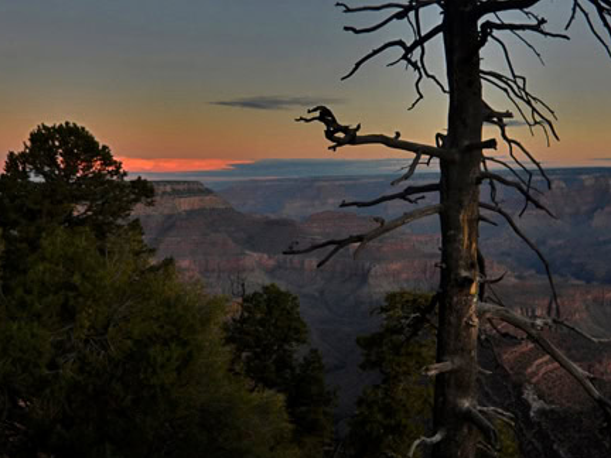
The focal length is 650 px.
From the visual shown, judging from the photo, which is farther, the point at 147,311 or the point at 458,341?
the point at 147,311

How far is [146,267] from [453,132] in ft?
82.5

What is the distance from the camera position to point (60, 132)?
96.5ft

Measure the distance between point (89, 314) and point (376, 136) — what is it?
14783 mm

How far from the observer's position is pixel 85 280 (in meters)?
18.9

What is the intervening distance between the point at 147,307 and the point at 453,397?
46.2 feet

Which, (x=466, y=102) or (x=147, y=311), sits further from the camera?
(x=147, y=311)

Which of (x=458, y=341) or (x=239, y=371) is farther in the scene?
(x=239, y=371)

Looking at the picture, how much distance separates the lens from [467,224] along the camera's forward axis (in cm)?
562

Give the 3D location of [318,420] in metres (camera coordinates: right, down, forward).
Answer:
(0.83, 8.22, 29.93)

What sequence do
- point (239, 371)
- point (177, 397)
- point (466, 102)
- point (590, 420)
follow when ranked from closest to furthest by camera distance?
point (466, 102) < point (177, 397) < point (239, 371) < point (590, 420)

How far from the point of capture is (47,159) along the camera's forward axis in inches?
1162

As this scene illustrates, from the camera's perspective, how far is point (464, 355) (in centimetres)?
566

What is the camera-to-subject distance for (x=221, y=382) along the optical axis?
17.8m

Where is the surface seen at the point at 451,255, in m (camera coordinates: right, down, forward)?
(1.29, 0.22, 5.61)

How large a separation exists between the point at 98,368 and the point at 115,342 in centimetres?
131

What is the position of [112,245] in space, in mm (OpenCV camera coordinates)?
(-6731, 438, 25307)

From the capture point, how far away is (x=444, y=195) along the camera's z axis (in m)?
5.62

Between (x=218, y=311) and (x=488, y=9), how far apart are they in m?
17.4

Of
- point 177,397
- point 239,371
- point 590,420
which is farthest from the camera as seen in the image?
point 590,420

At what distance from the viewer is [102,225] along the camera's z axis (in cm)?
3021

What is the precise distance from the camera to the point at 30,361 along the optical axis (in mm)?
16359

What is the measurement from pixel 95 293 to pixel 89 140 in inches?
502
